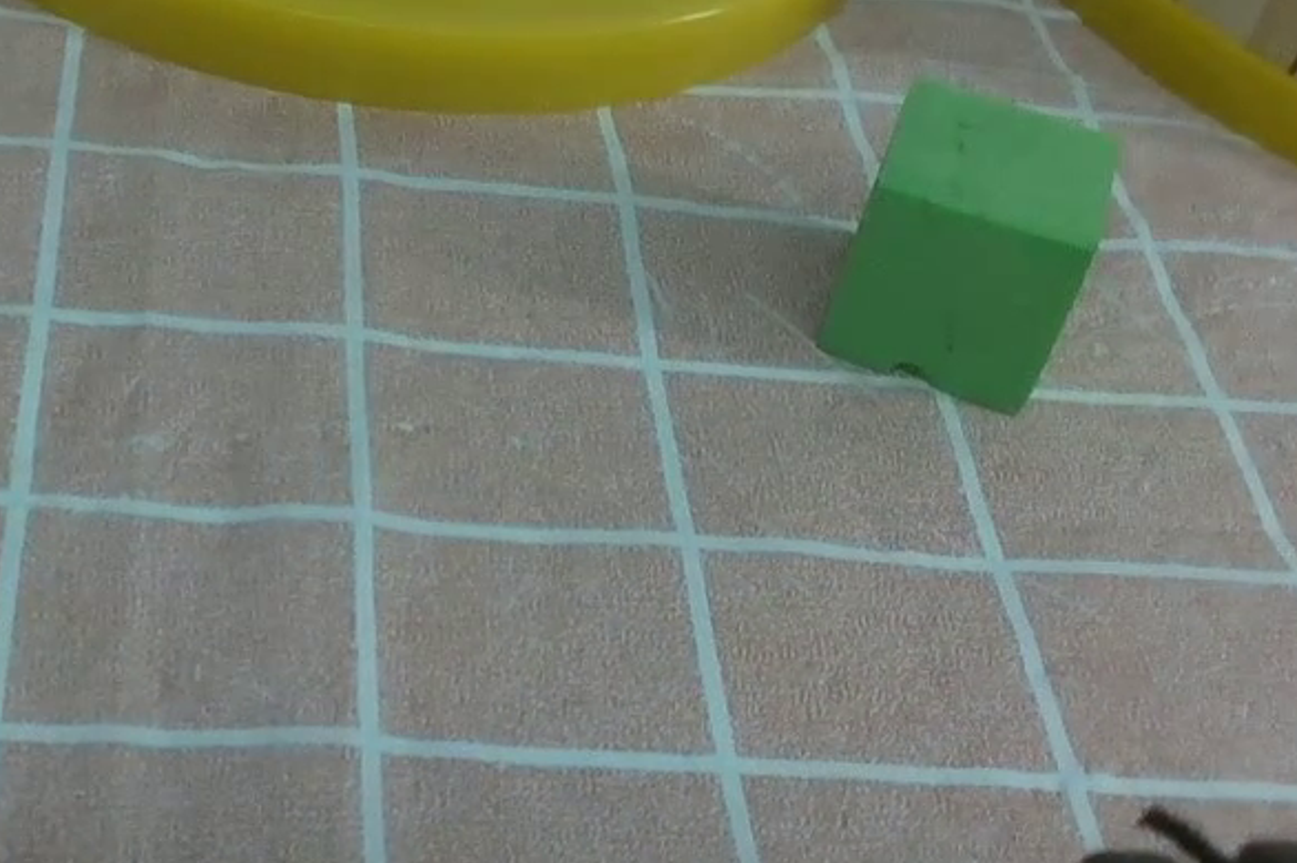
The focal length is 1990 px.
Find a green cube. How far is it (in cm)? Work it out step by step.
Pixel: (970, 246)
Edges: (923, 382), (1026, 107)
Span in pixels = sqrt((1026 - 923)^2 + (382 - 107)^2) = 294 px
Physical span: about 4.8 cm
Depth = focal length * physical span / span in pixels = 1990 * 4.8 / 294 = 32.5 cm
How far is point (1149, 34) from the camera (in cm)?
40.5
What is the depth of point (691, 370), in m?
0.323
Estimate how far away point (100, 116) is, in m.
0.343
